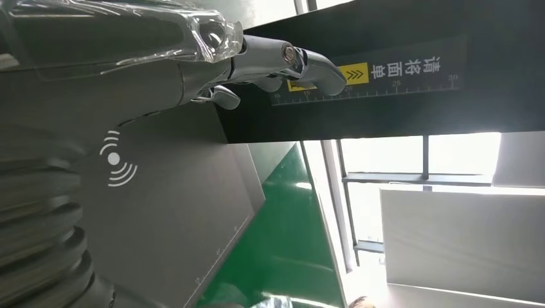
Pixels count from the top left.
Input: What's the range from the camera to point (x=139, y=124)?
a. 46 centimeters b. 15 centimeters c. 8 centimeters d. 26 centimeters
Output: d.
